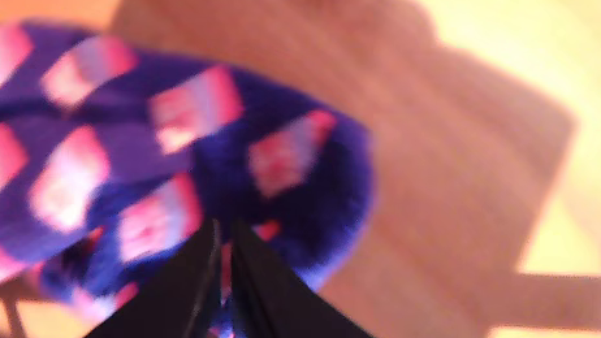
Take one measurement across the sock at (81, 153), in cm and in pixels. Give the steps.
Real span: about 7.1 cm
Edge pixels: (81, 29), (81, 310)
Span in pixels = 310 - 29 = 281 px
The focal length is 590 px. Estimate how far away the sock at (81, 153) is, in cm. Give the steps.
Distance from the camera = focal length * real span / span in pixels = 590 * 7.1 / 281 = 14.9 cm
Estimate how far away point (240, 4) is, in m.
0.18
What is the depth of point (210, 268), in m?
0.10
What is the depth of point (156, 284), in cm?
9.9
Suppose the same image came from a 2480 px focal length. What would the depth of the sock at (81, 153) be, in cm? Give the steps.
Distance from the camera = focal length * real span / span in pixels = 2480 * 7.1 / 281 = 62.7 cm
